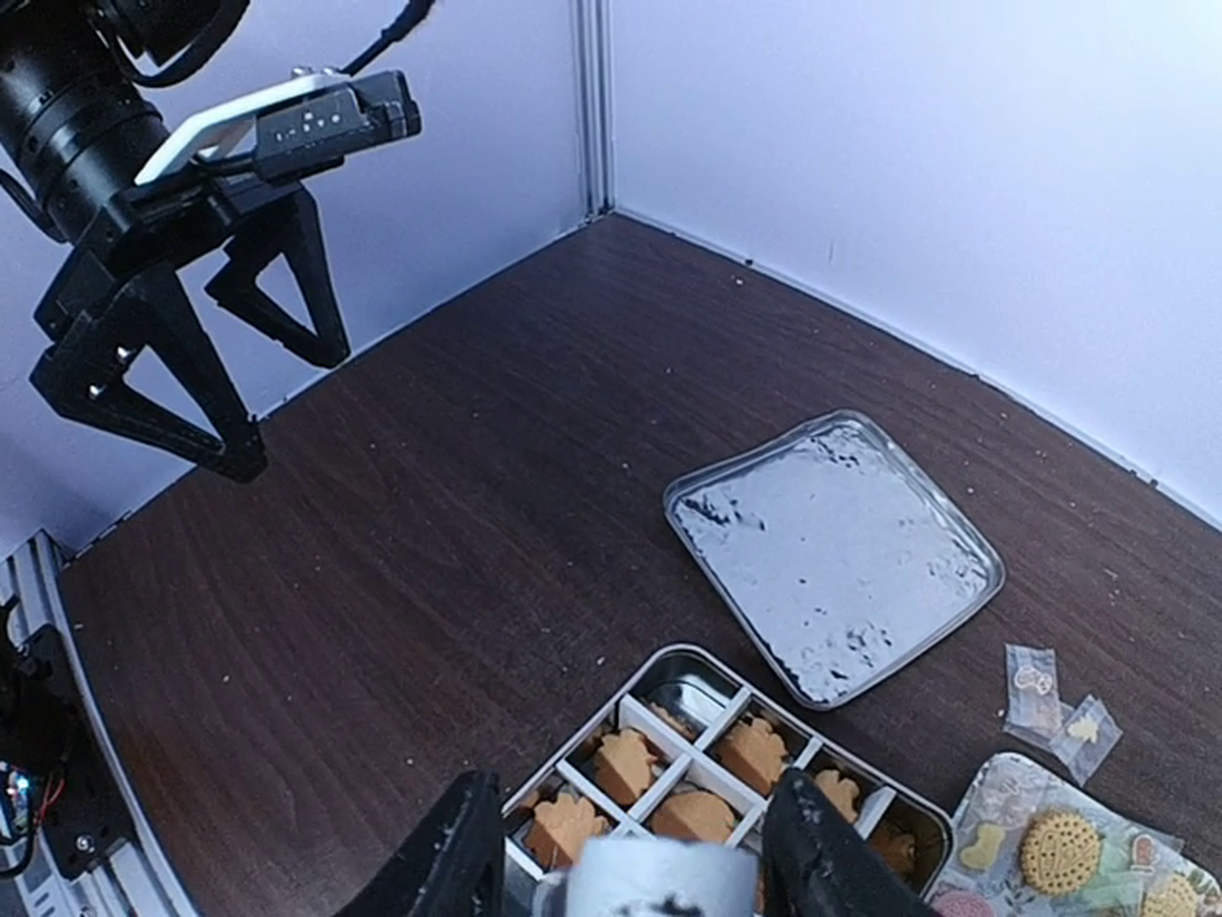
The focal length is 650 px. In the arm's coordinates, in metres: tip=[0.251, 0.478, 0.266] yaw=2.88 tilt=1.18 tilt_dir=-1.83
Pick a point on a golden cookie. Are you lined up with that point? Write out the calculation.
Golden cookie: pixel (1062, 849)
Going straight down, the gripper lands at: (643, 907)
Error right in the picture ≈ 0.229 m
Error up in the picture ≈ -0.007 m (as if seen from straight overhead; perspective puts the point's pixel above the landing spot)
Picture right, in the arm's axes = (cos(yaw), sin(yaw)) = (cos(2.88), sin(2.88)) = (-0.966, 0.259)
Picture up, in the arm's axes = (-sin(yaw), cos(yaw)) = (-0.259, -0.966)
Move = error right × picture right + error up × picture up = 0.229 × (-0.966, 0.259) + (-0.007) × (-0.259, -0.966) = (-0.219, 0.066) m
Goal = tip + move = (0.251, 0.478) + (-0.219, 0.066) = (0.032, 0.544) m
Length of the move = √((-0.219)² + 0.066²) = 0.229 m
Lined up (within 0.02 m)? 0.229 ≥ 0.02, so no
